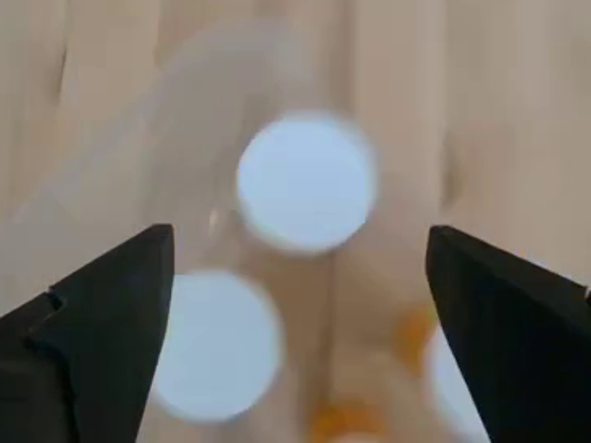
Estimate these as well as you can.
1. Need depth of the white round cap seen at x=305, y=170 from the camera.
16.7 cm.
2. What's the minimum gripper opening that fits around the white round cap seen at x=305, y=170?
4.4 cm.
